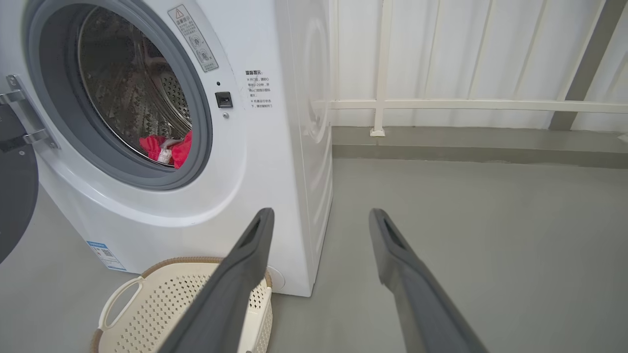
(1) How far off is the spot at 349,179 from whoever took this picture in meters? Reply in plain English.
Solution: The distance between the lens and the spot at 349,179 is 0.948 metres.
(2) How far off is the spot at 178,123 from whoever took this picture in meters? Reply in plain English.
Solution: The distance between the lens and the spot at 178,123 is 0.698 metres.
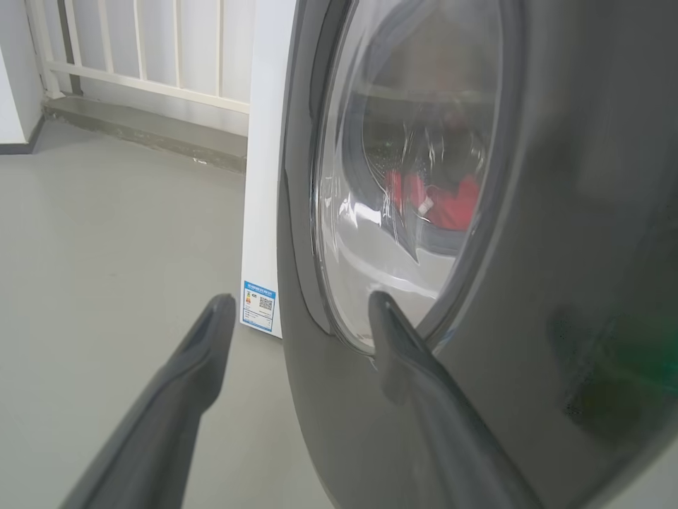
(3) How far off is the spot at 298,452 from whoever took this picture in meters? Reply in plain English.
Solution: The distance between the lens and the spot at 298,452 is 0.524 metres.
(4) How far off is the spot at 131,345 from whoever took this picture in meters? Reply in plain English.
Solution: The distance between the lens and the spot at 131,345 is 0.613 metres.
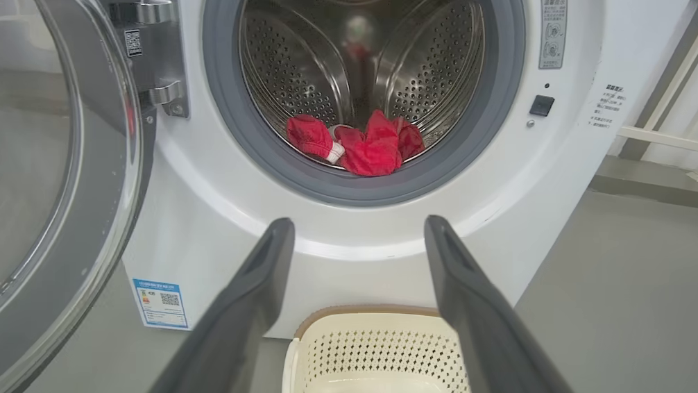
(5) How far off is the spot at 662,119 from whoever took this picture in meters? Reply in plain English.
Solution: The distance between the lens and the spot at 662,119 is 1.237 metres.
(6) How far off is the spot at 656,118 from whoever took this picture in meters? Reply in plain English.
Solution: The distance between the lens and the spot at 656,118 is 1.210 metres.
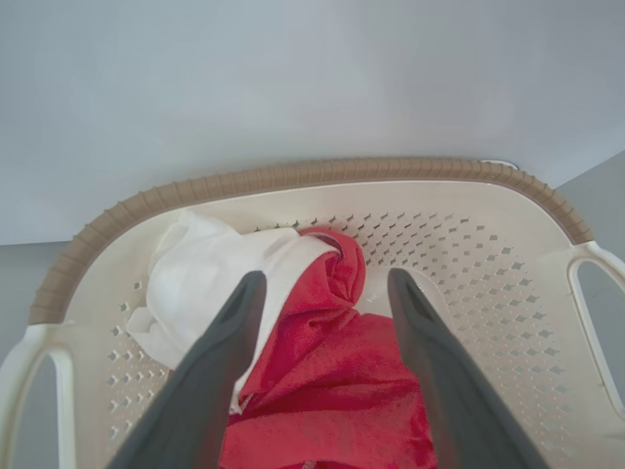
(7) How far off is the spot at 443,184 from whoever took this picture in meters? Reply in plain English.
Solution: The distance between the lens and the spot at 443,184 is 0.187 metres.
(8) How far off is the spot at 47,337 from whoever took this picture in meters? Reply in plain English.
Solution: The distance between the lens and the spot at 47,337 is 0.144 metres.
